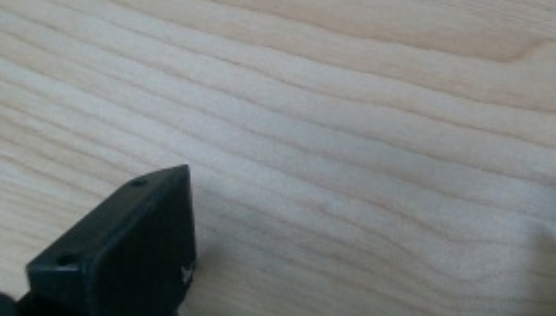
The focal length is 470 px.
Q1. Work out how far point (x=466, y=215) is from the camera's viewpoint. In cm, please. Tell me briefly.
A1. The camera sees point (x=466, y=215) at a depth of 10.4 cm.

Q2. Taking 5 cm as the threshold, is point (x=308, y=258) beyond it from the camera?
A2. yes

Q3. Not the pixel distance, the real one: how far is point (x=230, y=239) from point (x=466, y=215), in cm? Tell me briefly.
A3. Measured point to point, point (x=230, y=239) and point (x=466, y=215) are 5.4 cm apart.

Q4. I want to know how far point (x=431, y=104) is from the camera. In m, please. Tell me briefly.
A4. In this image, the depth of point (x=431, y=104) is roughly 0.118 m.

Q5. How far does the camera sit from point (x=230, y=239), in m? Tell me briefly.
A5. In camera coordinates, point (x=230, y=239) has a depth of 0.108 m.

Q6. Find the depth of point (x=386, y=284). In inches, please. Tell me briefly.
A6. Point (x=386, y=284) is at a depth of 3.9 in.

